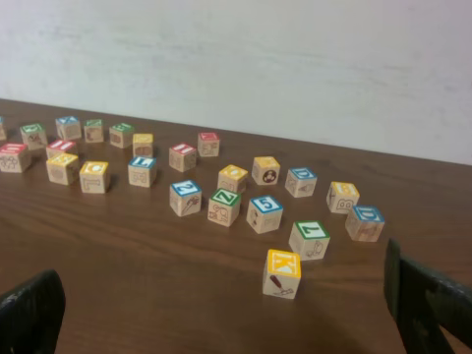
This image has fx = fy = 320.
<question>For a robot that picked up the yellow block at <283, 261>, which way would it carry it to reach the plain yellow-faced cube at <63, 165>, left or right in the frame?
(a) right
(b) left</question>
<answer>b</answer>
<question>Hey, in this wrist-cam shot, is the plain yellow-faced cube at <63, 165> down or up from the yellow block at <283, 261>?
(a) down
(b) up</question>
<answer>b</answer>
<question>If the gripper moves 12 inches straight forward, do its fingertips overshoot the position level with the yellow block at <283, 261>?
(a) Yes
(b) No</question>
<answer>a</answer>
<question>Determine whether a 8.3 inches forward translation of the gripper leaves the fingertips short of the point level with the plain yellow-faced cube at <63, 165>.
(a) Yes
(b) No</question>
<answer>a</answer>
